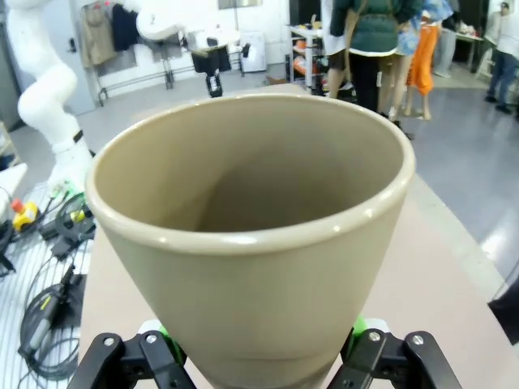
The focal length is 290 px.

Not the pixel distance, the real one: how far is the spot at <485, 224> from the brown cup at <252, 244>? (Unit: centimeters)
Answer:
200 centimeters
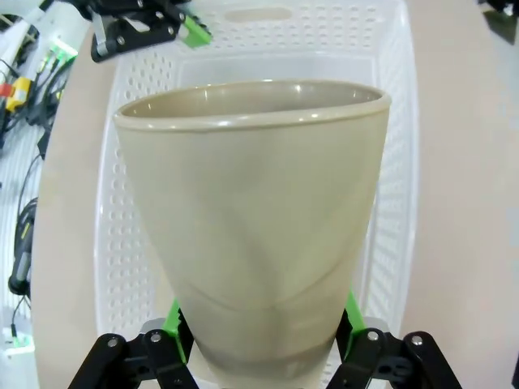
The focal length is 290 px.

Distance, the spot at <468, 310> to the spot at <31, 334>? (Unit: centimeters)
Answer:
75 centimeters
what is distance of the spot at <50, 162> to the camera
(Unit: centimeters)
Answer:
33 centimeters
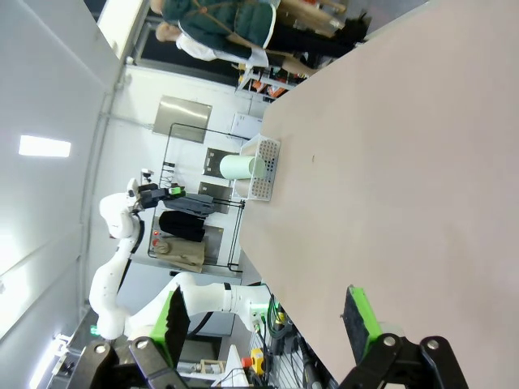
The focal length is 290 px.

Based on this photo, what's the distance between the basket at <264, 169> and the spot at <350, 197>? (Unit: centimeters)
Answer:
45 centimeters
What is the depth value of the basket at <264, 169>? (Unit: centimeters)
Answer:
90 centimeters
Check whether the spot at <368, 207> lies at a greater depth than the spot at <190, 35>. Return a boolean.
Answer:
false
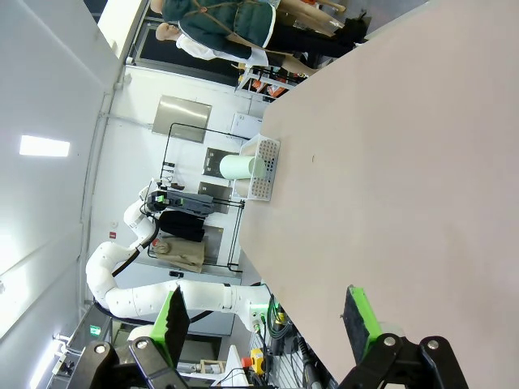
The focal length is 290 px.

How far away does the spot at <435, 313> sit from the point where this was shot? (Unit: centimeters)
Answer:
27 centimeters
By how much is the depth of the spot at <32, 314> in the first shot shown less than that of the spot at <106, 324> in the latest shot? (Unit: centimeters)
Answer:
372 centimeters
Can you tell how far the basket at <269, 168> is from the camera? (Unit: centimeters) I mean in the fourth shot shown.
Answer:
92 centimeters
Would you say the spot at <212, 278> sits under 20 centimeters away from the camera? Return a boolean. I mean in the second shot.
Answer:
true
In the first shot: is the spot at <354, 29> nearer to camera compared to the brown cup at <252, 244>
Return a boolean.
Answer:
false
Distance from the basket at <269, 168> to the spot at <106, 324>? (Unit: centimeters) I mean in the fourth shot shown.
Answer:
471 centimeters
